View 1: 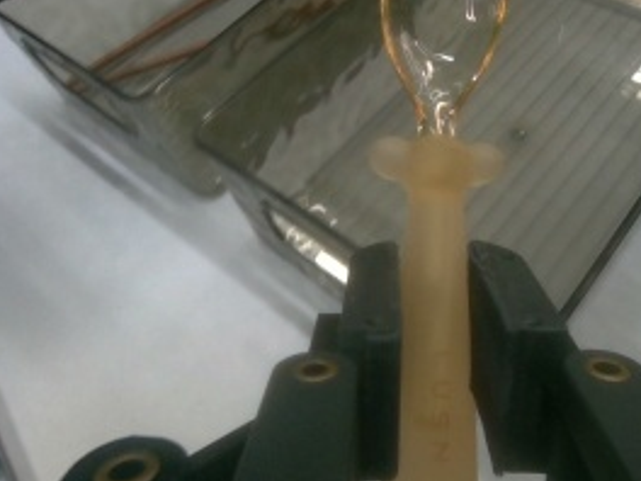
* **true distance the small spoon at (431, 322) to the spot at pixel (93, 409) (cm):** 21.5
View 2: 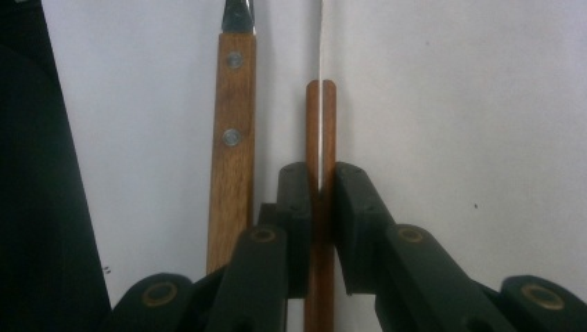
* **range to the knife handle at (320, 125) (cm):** 9.3
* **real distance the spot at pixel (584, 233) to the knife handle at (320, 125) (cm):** 10.6
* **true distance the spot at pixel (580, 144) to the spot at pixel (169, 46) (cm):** 16.1
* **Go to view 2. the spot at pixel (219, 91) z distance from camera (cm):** 10.4
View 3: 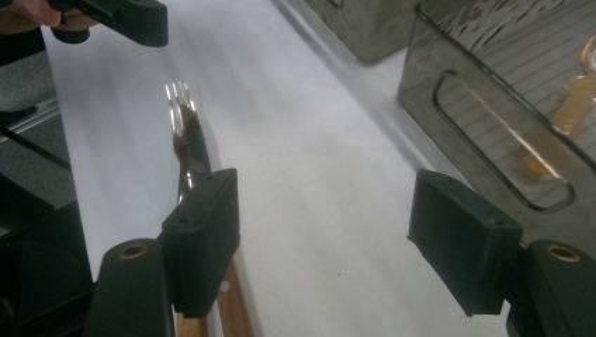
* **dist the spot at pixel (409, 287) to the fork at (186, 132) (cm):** 18.5
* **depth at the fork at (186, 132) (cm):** 23.0
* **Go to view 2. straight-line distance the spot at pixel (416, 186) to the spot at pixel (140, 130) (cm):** 10.8
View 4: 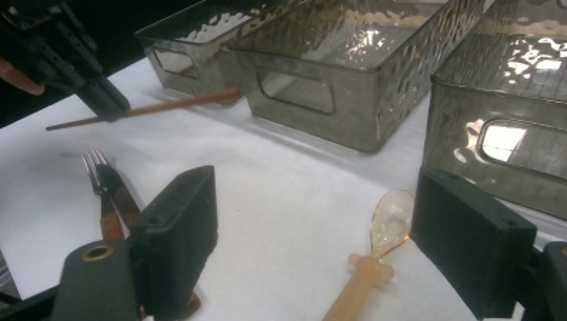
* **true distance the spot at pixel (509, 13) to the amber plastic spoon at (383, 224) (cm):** 27.4
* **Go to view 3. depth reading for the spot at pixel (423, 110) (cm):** 20.0
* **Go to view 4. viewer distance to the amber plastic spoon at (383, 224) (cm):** 20.7
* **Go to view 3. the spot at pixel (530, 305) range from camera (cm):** 6.1
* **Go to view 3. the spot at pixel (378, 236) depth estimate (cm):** 18.9
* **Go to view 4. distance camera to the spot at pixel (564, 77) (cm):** 28.0
